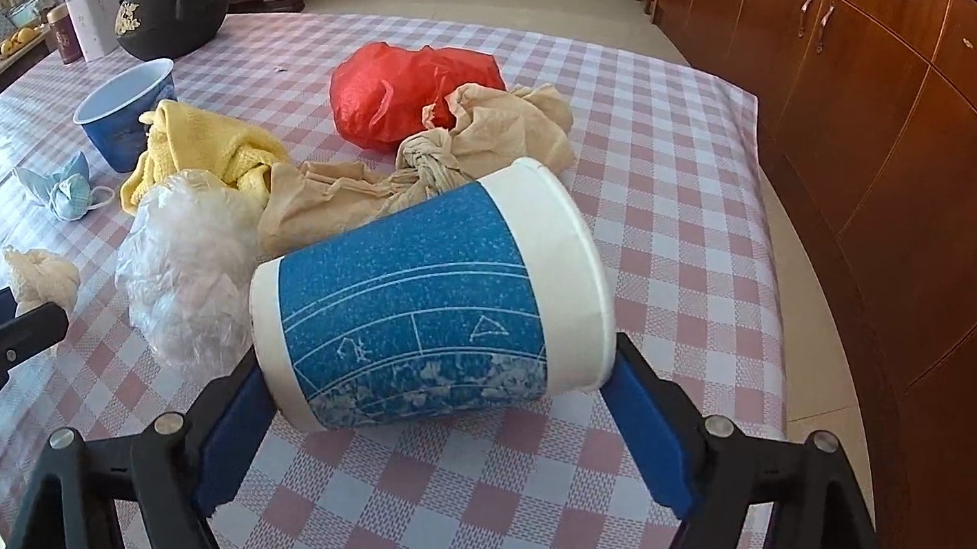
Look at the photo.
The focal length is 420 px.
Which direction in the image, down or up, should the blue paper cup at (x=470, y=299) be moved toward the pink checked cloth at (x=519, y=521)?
Down.

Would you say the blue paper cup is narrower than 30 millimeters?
Nope.

